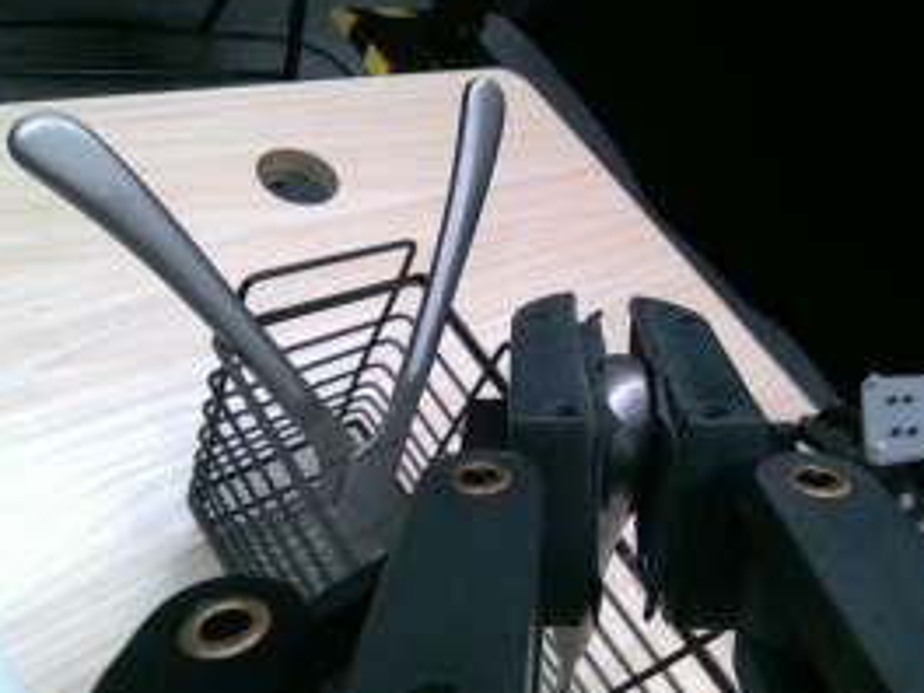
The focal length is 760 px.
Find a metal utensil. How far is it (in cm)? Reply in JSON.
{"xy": [54, 145], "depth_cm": 18.2}
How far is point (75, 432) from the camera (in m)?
0.318
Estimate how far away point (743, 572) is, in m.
0.080
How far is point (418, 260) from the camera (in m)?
0.461
